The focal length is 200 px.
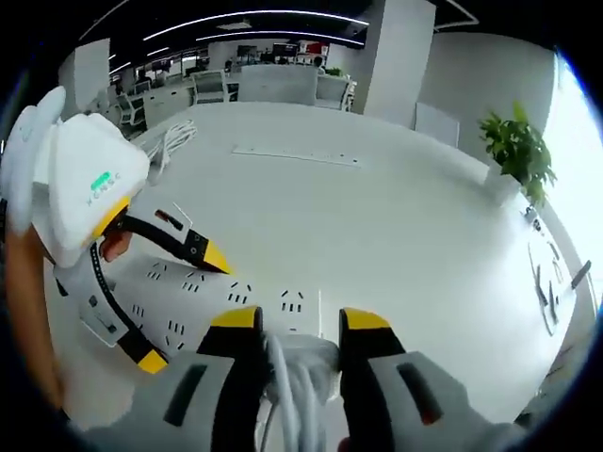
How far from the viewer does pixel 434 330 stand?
0.542ft

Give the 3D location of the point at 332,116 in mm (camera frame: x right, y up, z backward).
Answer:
(126, 433, -711)

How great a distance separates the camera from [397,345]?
0.06m

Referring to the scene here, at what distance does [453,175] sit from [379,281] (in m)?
0.55

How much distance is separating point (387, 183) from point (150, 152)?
19.75 inches

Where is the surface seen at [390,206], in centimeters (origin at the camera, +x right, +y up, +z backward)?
(15.3, 2.9, -31.4)

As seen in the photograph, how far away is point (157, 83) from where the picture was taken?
2.58 meters

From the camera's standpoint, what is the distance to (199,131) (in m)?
0.48

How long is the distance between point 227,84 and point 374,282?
8.364ft

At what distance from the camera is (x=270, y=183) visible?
12.57 inches

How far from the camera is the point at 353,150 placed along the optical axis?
0.47 metres

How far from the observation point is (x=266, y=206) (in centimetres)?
27.7

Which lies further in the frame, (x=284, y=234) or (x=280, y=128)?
(x=280, y=128)

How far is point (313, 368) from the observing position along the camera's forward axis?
0.07m

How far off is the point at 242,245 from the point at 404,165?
0.45 meters

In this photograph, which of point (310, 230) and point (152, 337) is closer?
point (152, 337)

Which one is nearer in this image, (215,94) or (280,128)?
(280,128)

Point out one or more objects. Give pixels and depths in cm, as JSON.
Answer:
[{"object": "pale plastic charger", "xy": [306, 353], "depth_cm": 7.6}]
